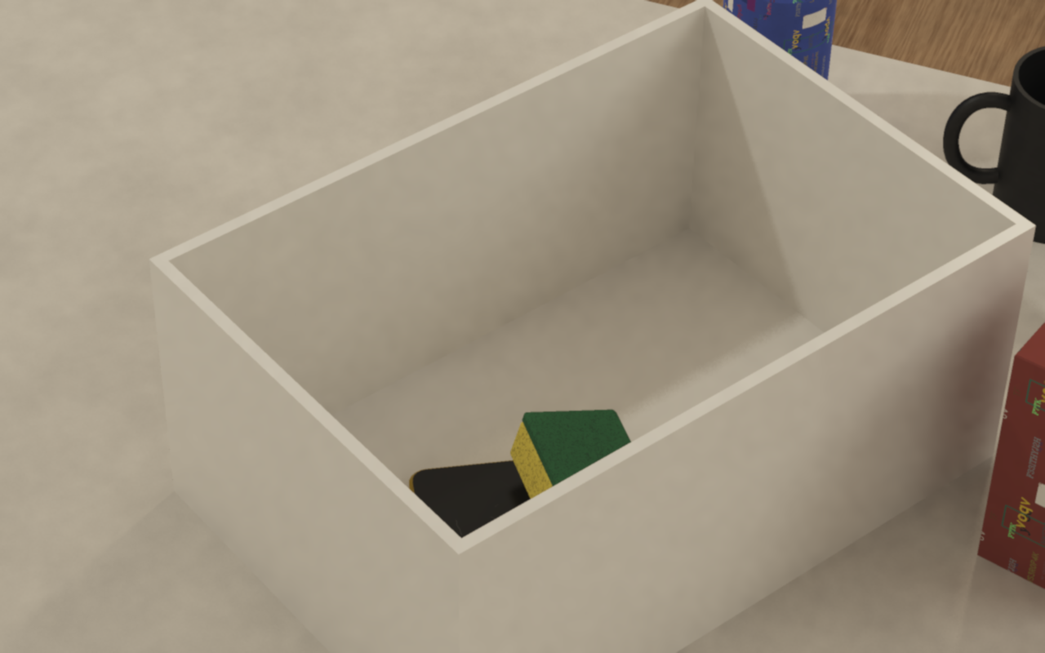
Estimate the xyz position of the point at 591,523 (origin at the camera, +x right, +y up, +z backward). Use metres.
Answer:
(0.033, -0.094, -1.271)

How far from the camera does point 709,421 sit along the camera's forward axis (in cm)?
128.9

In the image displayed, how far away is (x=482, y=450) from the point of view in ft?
4.915

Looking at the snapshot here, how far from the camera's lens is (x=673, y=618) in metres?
1.372

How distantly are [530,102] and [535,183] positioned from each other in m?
0.060

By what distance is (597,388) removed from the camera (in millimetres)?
1537

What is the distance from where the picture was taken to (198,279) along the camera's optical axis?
1.384m

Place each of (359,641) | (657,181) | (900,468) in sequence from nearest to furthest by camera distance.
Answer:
(359,641) → (900,468) → (657,181)

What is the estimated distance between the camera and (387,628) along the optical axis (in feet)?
4.318

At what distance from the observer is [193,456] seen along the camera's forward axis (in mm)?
1430

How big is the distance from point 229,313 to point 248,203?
0.257 meters

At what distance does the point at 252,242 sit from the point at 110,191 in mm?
301

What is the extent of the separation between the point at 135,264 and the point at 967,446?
0.512 meters

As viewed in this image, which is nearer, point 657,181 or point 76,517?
point 76,517

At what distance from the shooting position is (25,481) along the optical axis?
4.855 feet

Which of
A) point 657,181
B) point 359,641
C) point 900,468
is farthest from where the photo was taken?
point 657,181

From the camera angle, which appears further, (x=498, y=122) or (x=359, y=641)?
(x=498, y=122)

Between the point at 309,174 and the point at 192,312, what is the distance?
0.351m

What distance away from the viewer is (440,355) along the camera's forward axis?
155.3 cm

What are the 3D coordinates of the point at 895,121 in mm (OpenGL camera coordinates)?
(242, 134, -1731)

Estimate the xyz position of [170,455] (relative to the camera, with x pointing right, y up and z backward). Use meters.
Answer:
(-0.193, -0.070, -1.457)

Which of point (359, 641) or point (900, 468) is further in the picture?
point (900, 468)
